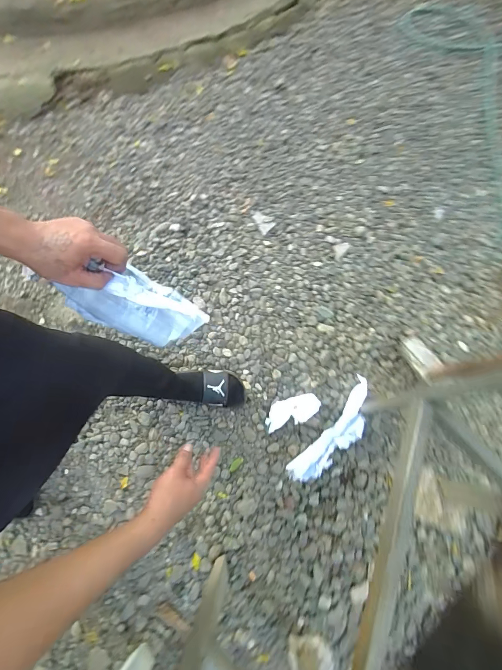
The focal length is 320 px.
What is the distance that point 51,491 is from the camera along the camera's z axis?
957 mm

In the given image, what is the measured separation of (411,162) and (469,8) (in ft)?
3.658

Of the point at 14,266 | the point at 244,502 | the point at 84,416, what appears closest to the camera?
the point at 84,416

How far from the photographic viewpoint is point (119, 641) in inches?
33.88

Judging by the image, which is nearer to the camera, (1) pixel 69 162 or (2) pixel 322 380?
(2) pixel 322 380

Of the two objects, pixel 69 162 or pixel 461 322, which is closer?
pixel 461 322

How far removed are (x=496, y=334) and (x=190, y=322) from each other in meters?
1.023

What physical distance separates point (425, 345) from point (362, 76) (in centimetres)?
130.1

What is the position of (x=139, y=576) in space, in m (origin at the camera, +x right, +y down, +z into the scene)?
(-0.310, 0.670, 0.894)

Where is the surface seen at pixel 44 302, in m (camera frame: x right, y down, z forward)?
(-0.734, -0.118, 1.125)

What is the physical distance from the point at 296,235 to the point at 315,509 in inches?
36.48

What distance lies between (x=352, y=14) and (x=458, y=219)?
1308 mm

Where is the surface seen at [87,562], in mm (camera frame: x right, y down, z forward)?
(-190, 265, 374)

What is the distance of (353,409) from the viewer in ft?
3.190

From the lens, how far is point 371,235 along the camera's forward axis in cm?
119.3

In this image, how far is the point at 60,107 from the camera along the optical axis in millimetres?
1411

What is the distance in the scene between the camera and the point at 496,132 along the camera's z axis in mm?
1346

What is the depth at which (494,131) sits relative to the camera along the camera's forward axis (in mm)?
1352

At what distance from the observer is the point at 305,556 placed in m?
0.890

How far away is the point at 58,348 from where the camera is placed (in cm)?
55.7

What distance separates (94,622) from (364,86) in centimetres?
222.6

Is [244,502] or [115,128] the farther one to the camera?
[115,128]

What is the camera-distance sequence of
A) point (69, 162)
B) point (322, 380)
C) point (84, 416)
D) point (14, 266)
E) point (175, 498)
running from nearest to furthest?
1. point (175, 498)
2. point (84, 416)
3. point (322, 380)
4. point (14, 266)
5. point (69, 162)
